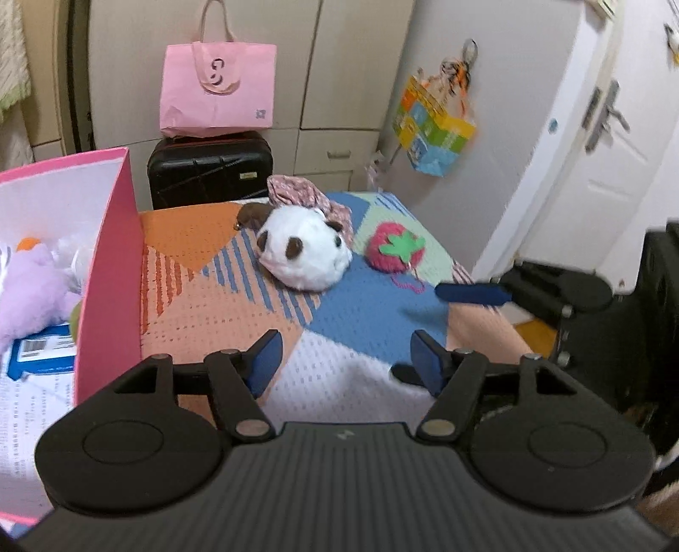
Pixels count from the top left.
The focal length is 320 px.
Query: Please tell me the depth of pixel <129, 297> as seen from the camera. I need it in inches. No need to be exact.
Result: Somewhere near 8 inches.
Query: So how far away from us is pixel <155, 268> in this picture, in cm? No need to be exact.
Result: That's 27 centimetres.
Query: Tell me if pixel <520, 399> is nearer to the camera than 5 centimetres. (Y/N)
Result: N
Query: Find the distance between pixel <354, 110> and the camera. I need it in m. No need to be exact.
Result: Roughly 1.08 metres from the viewpoint.
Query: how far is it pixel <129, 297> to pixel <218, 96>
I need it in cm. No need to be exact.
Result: Approximately 72 centimetres.
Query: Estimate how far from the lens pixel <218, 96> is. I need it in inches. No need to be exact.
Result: Roughly 28 inches from the viewpoint.
